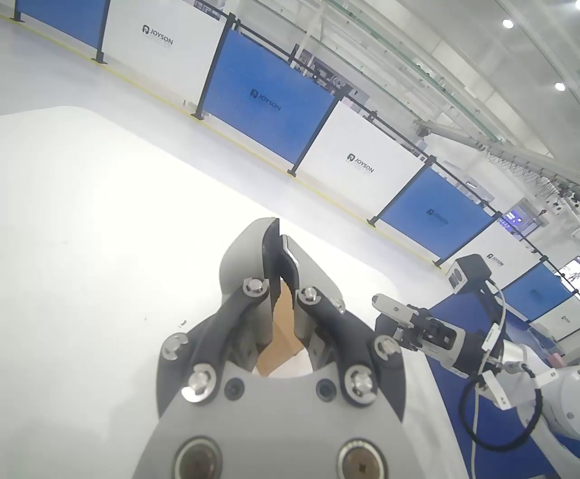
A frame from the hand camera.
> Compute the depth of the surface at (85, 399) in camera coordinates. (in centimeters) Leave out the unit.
17.7
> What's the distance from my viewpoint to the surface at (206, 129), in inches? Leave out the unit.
107.0
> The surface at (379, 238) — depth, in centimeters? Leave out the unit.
306.3
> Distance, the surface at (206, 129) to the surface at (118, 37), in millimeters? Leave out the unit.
1556
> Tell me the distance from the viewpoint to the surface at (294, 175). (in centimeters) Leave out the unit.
310.2
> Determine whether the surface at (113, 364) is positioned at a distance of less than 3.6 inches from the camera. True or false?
False.
